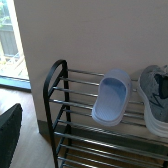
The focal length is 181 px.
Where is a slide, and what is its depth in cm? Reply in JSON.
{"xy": [111, 96], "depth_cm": 54.1}
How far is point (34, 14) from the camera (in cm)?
65.2
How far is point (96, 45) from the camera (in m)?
0.651
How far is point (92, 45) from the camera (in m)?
0.655
